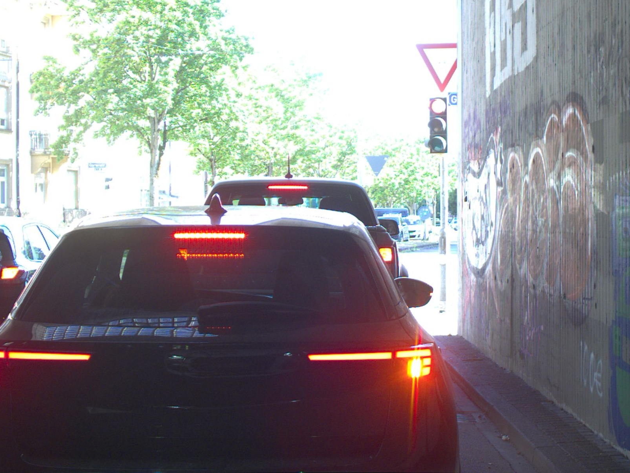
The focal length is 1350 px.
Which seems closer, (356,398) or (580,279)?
(356,398)

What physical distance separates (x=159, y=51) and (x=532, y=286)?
46.6 m

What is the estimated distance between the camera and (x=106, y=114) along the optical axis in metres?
57.0

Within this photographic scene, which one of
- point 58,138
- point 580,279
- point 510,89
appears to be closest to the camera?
point 580,279

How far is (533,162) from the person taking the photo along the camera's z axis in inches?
443

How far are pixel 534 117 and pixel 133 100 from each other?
43.9m

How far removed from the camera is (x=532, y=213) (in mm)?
11373

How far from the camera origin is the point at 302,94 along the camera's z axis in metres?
77.9

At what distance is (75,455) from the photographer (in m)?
4.35

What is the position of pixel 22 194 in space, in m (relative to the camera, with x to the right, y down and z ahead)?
(-13.05, -1.87, 60.34)

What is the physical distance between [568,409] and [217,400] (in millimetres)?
5995

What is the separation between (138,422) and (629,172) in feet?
14.7

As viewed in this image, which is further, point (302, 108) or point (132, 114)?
point (302, 108)

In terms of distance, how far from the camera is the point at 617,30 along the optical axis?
27.0ft

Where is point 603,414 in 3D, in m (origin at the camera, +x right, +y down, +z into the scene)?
(1.85, 1.13, 8.63)

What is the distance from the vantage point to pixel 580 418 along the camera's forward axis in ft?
30.8

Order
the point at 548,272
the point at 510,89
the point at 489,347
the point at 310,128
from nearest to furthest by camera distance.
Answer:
1. the point at 548,272
2. the point at 510,89
3. the point at 489,347
4. the point at 310,128

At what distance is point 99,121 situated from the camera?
57.4 meters

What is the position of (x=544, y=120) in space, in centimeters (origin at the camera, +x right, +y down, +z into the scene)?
(184, -92, 1078)

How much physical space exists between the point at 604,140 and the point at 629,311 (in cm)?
122

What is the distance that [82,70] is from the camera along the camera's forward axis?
57401 millimetres

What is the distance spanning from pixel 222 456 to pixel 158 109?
54.7m
